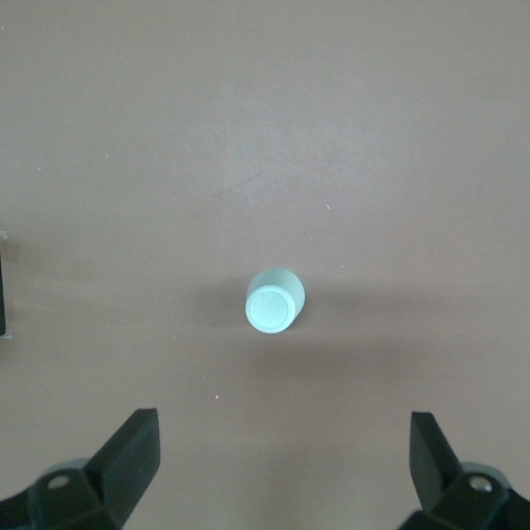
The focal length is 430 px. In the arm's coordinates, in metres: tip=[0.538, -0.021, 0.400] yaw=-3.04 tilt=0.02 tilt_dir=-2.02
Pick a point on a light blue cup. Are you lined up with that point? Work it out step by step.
Light blue cup: at (276, 292)
Where the gripper would land: (303, 281)
Gap right in the image ≈ -0.029 m
Gap up in the image ≈ 0.000 m
Image right, in the arm's axes = (cos(yaw), sin(yaw)) = (cos(-3.04), sin(-3.04)) = (-0.995, -0.101)
Image up, in the arm's axes = (-sin(yaw), cos(yaw)) = (0.101, -0.995)
Move = gap right * image right + gap up * image up = -0.029 * (-0.995, -0.101) + 0.000 * (0.101, -0.995) = (0.029, 0.003) m
Target = tip + move = (0.538, -0.021) + (0.029, 0.003) = (0.567, -0.018) m
Distance to move = sqrt(0.029^2 + 0.003^2) = 0.029 m
Lined up (within 0.02 m)? 0.029 >= 0.02, so no
